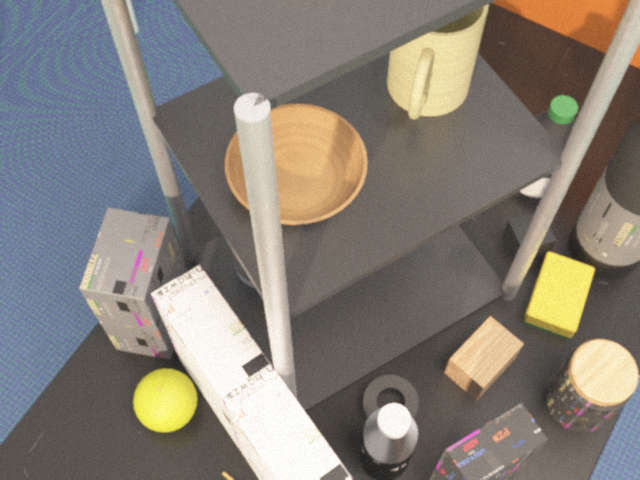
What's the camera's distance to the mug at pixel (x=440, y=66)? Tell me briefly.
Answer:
Somewhere near 72.4 centimetres.
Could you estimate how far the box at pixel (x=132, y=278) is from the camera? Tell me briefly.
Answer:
Around 84.8 centimetres.
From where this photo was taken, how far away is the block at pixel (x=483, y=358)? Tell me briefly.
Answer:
I'd estimate 94.2 centimetres.
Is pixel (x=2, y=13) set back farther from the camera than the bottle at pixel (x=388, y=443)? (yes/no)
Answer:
Yes.
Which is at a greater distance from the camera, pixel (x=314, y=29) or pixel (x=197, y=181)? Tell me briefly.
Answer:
Pixel (x=197, y=181) is the more distant one.
